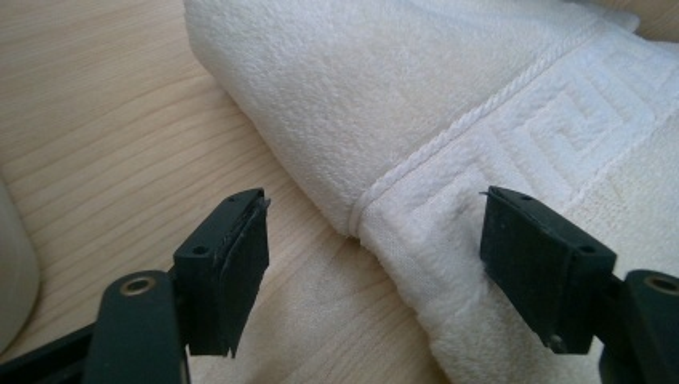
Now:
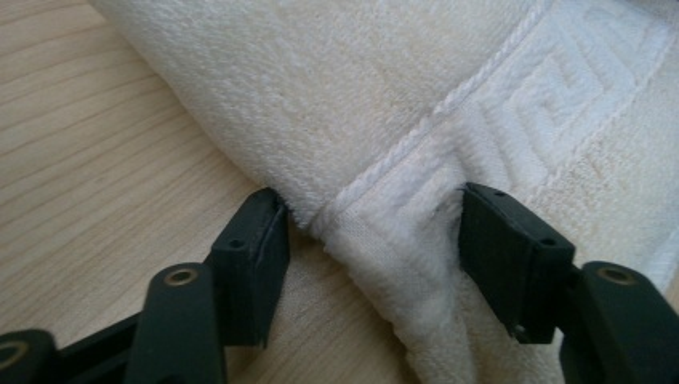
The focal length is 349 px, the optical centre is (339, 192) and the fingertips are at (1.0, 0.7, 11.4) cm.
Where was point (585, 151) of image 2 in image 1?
[606, 174]
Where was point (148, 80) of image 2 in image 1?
[239, 130]
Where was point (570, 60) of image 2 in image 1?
[584, 95]
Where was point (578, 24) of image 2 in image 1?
[594, 68]
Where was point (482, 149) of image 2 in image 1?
[500, 162]
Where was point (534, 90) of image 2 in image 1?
[548, 118]
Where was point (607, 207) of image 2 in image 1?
[626, 228]
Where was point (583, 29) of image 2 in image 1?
[599, 72]
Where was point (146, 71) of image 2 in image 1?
[235, 123]
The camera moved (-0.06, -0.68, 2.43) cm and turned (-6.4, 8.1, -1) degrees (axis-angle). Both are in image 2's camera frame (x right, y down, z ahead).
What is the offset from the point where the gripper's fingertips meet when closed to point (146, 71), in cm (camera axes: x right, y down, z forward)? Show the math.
Match in image 1: (235, 123)
Lens distortion: small
With the camera's turn undone = (235, 123) rotated by (6.4, -8.1, 1) degrees = (176, 74)
Shift in x = 176 - 146 = 30 px
Pixels from centre = 176 - 339 = -163 px
Depth = (focal length · move right - pixels from centre · move ahead) / shift = (349 · (-0.06) - (-163) · 2.43) / 30 = (-20.94 - (-396.09)) / 30 = 375.15 / 30 = 12.5 cm
Right of the camera = (x - centre x) · depth / focal length = (146 - 339) · 12.5 / 349 = -6.9 cm
Down from the camera = (y - centre y) · depth / focal length = (71 - 192) · 12.5 / 349 = -4.3 cm
Offset = (right, down, depth) - fingertips = (-6.9, -4.3, 12.5) - (1.0, 0.7, 11.4) = (-7.9, -5.0, 1.1) cm
Between the fingers? no
